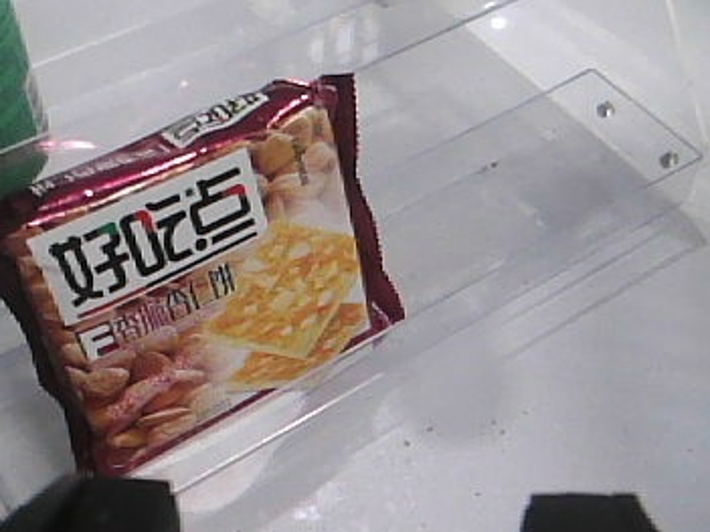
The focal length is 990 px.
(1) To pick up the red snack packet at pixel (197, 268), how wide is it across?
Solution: 13.4 cm or so.
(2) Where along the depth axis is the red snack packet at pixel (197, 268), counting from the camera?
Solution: Depth: 35.2 cm.
